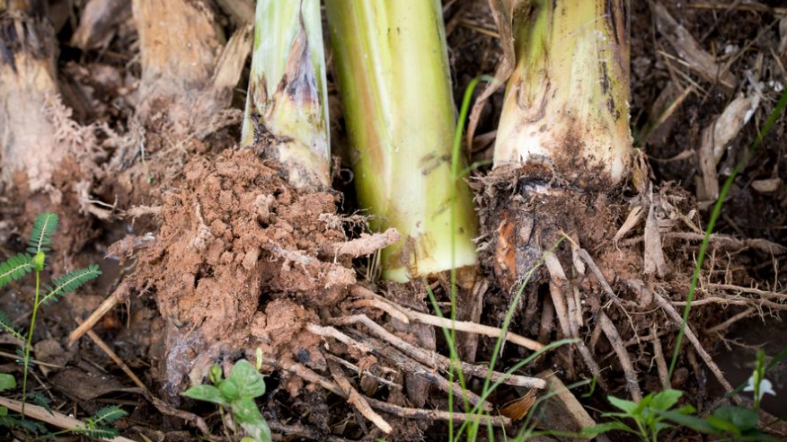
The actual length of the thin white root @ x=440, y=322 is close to 5 inches.
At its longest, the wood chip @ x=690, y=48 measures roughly 3 inches.
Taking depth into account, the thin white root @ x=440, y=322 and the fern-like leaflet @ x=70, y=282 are 9 inches apart.
